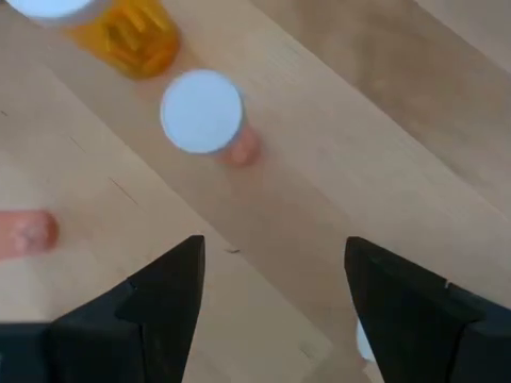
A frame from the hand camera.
Query: To move the small orange bottle at (124, 30) toward the middle of the image, do I slide it right or left?
Result: right
Query: If a robot sorting these two by position mixed up its rule and ordered them left-to-right instead of right-to-left, which comes first, the small orange bottle at (124, 30) or the white cap at (201, 105)?
Result: the small orange bottle
Query: Suppose scene points in front of the lens get negative z values. Which object's z is the minimum of the two, the small orange bottle at (124, 30) or the white cap at (201, 105)?
Result: the small orange bottle
